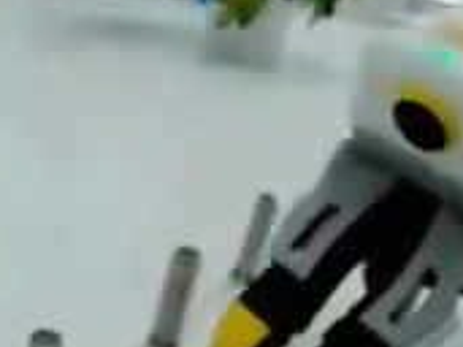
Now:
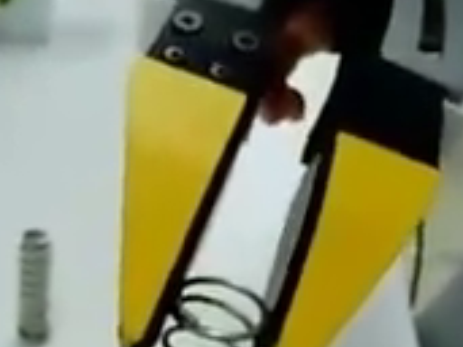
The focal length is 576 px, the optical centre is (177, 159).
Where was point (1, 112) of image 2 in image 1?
[232, 117]
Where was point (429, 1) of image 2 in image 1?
moved
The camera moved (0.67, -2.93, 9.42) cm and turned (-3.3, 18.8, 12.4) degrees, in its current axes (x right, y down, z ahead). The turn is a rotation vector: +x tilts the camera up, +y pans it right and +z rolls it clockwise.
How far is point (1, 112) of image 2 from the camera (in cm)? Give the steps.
In image 1: (232, 117)
Lens distortion: too large to triangulate
Estimated depth ≈ 54.4 cm
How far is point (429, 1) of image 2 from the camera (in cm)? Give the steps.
In image 1: it moved, so can't triangulate
Estimated depth ≈ 12.5 cm
